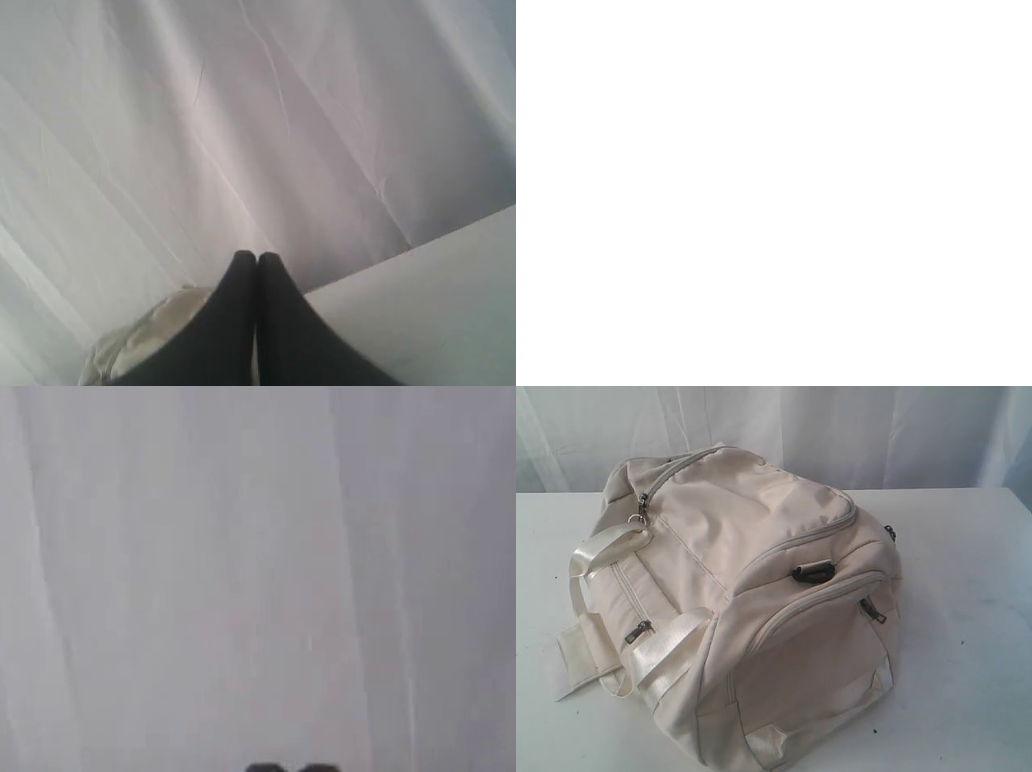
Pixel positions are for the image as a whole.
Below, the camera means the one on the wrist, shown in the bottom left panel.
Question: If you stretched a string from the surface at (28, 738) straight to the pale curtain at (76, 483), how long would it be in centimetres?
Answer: about 19.9 cm

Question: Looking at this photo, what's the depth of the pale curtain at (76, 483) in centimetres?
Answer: about 58.9 cm

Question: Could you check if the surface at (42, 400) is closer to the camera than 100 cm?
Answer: yes

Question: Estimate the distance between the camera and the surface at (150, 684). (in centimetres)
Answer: about 62.3 cm

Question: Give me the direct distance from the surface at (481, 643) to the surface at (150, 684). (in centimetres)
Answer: about 24.0 cm

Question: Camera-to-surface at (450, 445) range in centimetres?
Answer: about 56.1 cm

